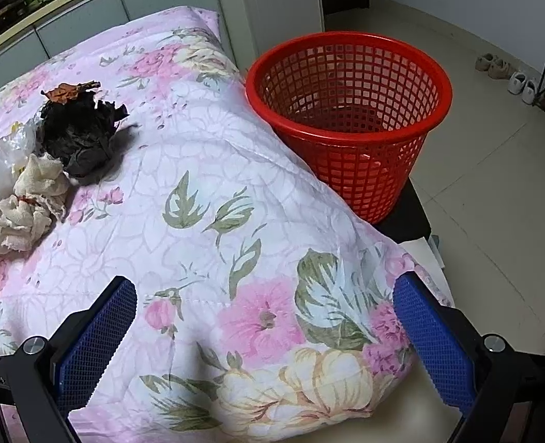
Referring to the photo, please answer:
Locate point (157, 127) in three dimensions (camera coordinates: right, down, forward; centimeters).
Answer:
(-9.7, -7.8, 24.8)

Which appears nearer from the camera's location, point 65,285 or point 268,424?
point 268,424

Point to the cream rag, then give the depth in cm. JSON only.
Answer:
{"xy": [25, 213], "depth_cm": 18.3}

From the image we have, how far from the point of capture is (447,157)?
1.058m

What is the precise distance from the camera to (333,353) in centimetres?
13.5

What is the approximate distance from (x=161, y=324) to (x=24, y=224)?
14.0 centimetres

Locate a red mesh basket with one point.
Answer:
(348, 113)

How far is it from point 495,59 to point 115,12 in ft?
6.205

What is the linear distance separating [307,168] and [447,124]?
1.225 meters

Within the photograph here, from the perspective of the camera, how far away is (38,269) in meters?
0.180

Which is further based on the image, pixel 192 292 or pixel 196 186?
pixel 196 186

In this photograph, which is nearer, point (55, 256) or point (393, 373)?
point (393, 373)

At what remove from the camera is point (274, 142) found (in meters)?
0.222

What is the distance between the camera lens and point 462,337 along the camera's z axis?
0.237ft

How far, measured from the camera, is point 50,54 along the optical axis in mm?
897

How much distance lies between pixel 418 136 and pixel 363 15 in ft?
7.377

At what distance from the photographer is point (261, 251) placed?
0.167m

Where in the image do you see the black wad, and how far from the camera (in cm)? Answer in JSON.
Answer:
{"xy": [79, 141], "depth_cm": 19.5}

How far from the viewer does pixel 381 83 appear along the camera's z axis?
0.361 meters

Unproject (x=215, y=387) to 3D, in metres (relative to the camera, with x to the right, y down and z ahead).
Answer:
(-0.025, 0.077, 0.130)
